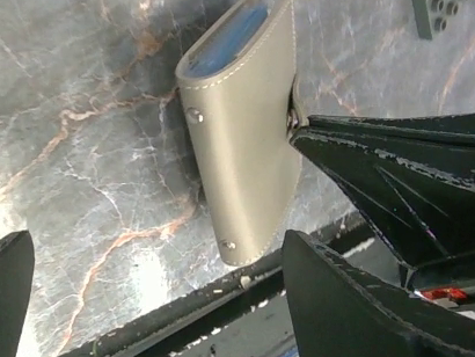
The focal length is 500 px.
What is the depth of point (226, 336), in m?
0.31
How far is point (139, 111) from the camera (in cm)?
21.6
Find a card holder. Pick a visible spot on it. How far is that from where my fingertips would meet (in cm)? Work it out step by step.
Where the fingertips would meet: at (156, 241), depth ≈ 14.9 cm
Card holder: at (235, 70), depth ≈ 18.3 cm
Ahead = object depth − fingertip depth = 18.3 − 14.9 = 3.4 cm
Right of the fingertips ≈ 2.8 cm
Down from the fingertips ≈ -5.8 cm
Distance = √(ahead² + right² + down²) = √(3.4² + 2.8² + (-5.8)²) = 7.3 cm
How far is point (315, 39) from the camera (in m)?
0.27
